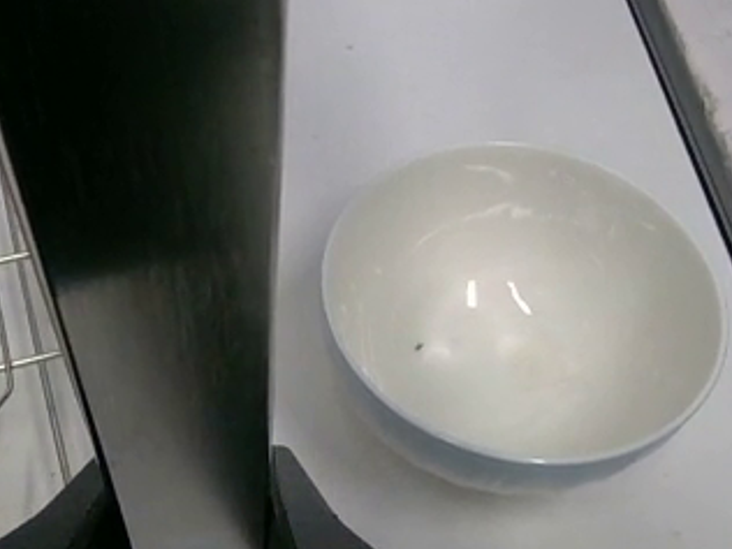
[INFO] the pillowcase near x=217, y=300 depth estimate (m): no pillowcase in view
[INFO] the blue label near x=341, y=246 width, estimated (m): not in the image
